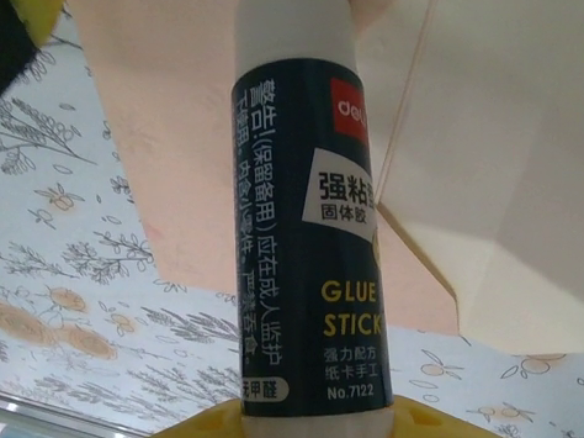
<question>Distance between the surface at <159, 35> and the surface at <414, 431> please
In millimetres, please. Return JSON.</question>
<answer>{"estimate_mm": 100}</answer>
<question>what is distance of the surface at <394, 152> to the camera
In millimetres, please. Return JSON.</question>
<answer>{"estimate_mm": 119}</answer>
<question>What's the camera's distance to the surface at <320, 88>? In millimetres, please. Return JSON.</question>
<answer>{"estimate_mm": 83}</answer>
